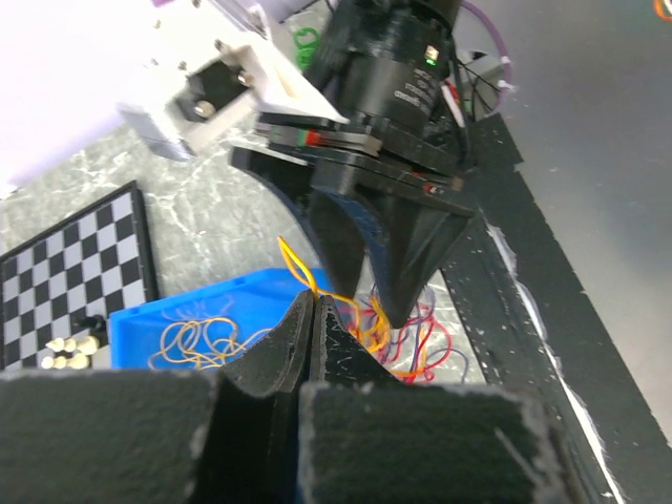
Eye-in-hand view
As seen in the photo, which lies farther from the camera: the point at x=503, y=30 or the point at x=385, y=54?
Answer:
the point at x=503, y=30
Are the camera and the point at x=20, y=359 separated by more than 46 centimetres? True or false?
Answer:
true
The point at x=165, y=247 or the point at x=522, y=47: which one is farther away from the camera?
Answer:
the point at x=165, y=247
